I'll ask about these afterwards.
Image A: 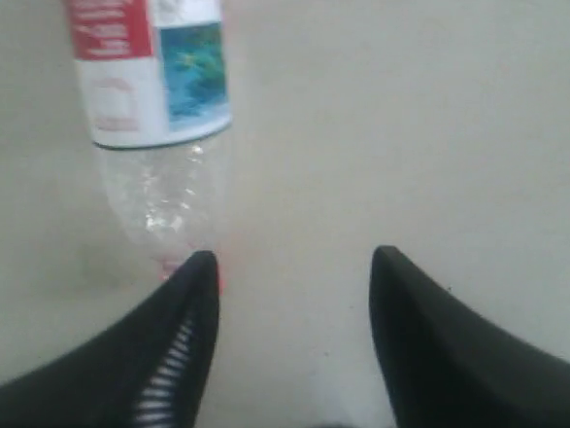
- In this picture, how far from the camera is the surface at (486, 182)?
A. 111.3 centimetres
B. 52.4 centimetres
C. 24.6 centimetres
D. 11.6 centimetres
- C.
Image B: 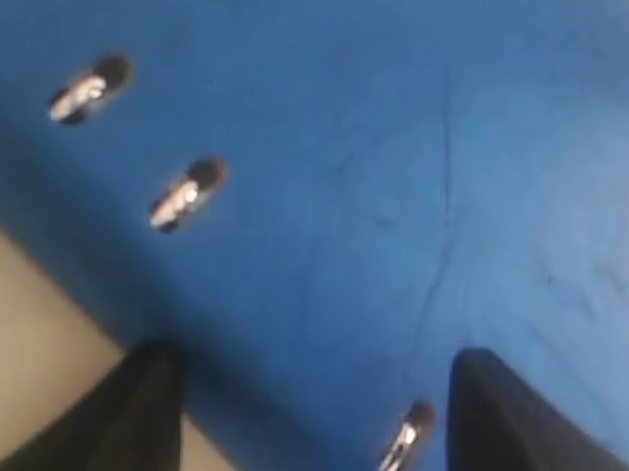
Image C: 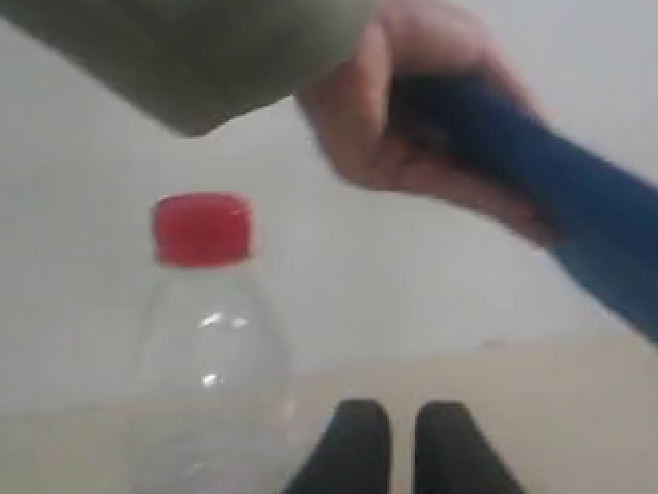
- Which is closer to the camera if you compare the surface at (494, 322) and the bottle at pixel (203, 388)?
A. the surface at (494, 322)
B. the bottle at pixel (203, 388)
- B.
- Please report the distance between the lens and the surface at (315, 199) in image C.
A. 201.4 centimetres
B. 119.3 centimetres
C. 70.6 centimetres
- C.
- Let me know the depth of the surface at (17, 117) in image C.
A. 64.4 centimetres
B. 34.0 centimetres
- A.
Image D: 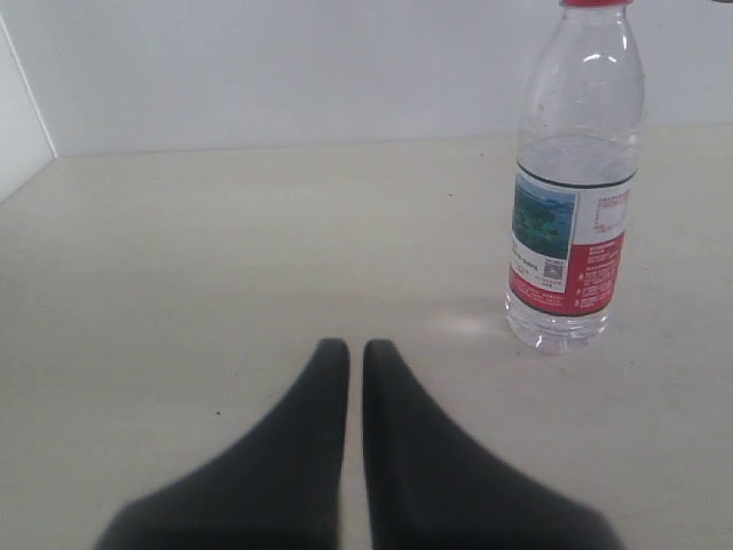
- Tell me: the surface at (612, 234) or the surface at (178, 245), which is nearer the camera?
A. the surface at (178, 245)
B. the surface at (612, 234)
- B.
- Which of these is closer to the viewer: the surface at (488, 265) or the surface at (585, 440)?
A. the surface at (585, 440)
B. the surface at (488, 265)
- A.
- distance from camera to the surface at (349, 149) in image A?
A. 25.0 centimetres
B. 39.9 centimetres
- A.
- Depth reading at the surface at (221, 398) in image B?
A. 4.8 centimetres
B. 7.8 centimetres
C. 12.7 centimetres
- C.
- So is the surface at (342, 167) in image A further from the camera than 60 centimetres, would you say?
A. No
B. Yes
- A.
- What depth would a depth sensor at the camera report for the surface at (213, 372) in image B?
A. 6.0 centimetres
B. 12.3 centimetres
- B.
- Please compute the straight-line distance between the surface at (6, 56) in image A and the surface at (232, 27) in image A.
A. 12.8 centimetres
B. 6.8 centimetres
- A.
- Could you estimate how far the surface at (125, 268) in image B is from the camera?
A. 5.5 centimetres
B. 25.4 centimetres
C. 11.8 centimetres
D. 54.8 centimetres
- C.
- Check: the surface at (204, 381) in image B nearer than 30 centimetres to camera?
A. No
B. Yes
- B.
